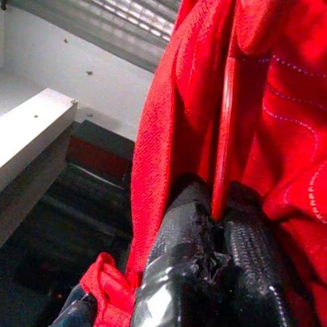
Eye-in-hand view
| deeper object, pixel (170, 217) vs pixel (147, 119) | Pixel (147, 119). |
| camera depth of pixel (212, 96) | 8 centimeters. |
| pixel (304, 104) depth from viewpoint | 8 centimeters. |
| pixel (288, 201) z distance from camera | 7 centimeters. |
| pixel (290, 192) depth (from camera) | 7 centimeters. |
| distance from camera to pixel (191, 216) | 6 centimeters. |
